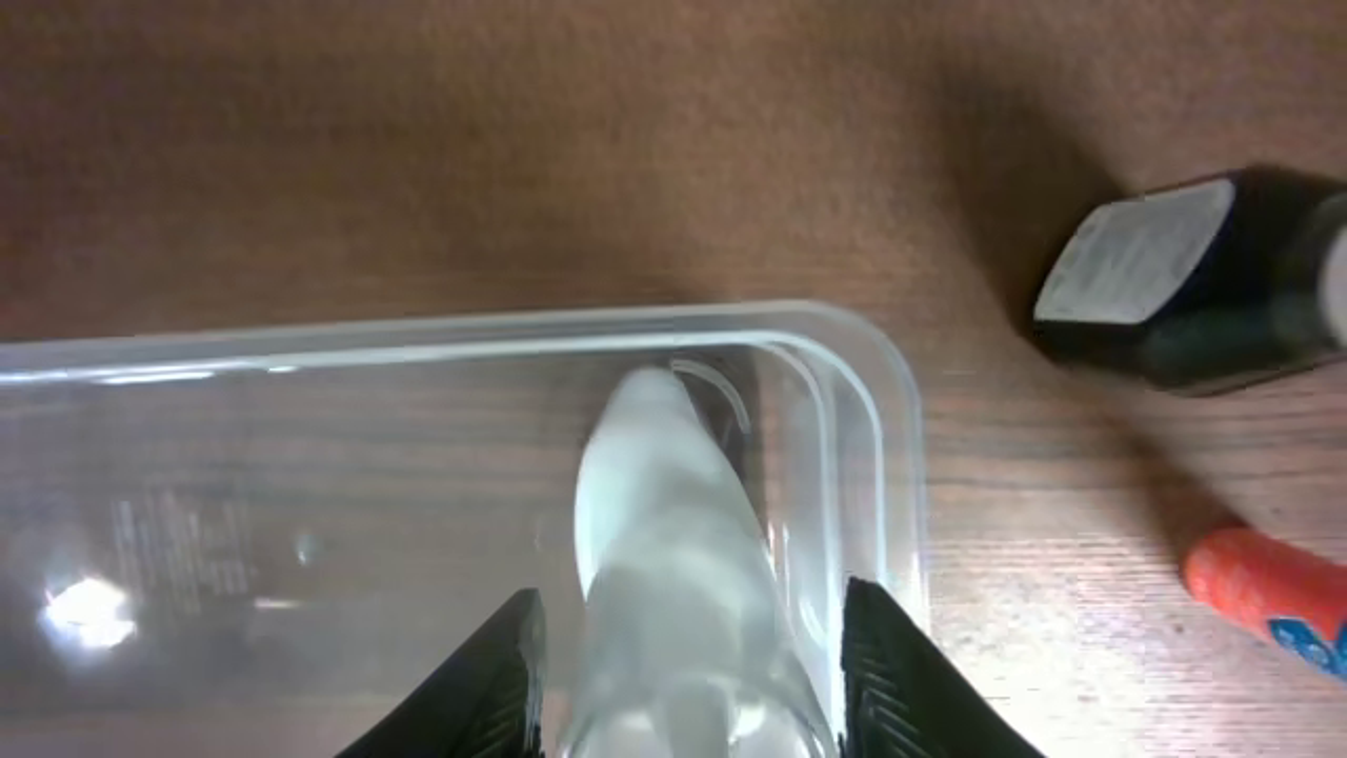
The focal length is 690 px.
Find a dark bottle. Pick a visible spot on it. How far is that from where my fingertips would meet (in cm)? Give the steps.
Where the fingertips would meet: at (666, 627), depth: about 9.5 cm
Dark bottle: at (1194, 287), depth: about 13.9 cm
Ahead = object depth - fingertip depth = 13.9 - 9.5 = 4.4 cm
Right of the fingertips: about 10.9 cm
Down from the fingertips: about -5.3 cm
Straight-line distance = sqrt(ahead^2 + right^2 + down^2) = sqrt(4.4^2 + 10.9^2 + (-5.3)^2) = 12.9 cm
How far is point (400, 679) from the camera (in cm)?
22.2
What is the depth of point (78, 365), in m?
0.211
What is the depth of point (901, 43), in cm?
19.7
